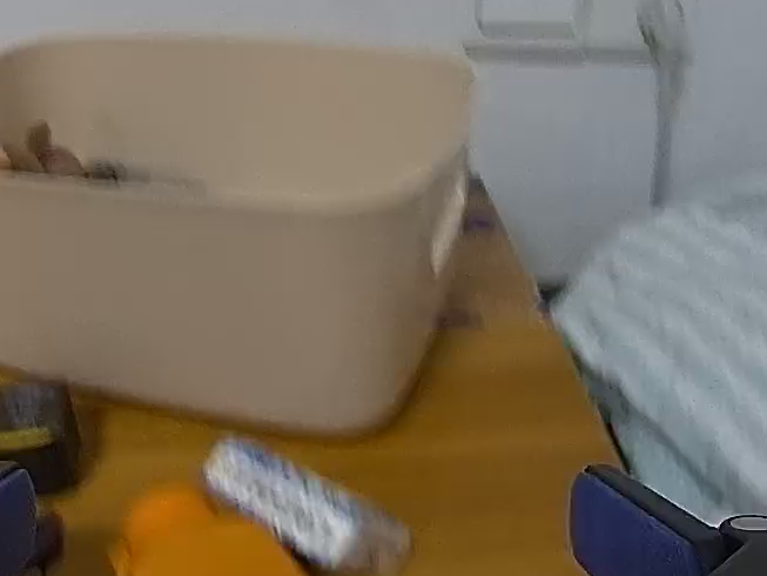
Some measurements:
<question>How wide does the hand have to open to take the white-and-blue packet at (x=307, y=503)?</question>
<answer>Roughly 2.7cm.</answer>
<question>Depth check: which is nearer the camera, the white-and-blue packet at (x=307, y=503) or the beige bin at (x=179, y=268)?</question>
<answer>That would be the white-and-blue packet.</answer>
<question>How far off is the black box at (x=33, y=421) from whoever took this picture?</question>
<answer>Its depth is about 34.1cm.</answer>
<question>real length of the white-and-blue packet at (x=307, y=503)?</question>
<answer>Best guess, 7.8cm.</answer>
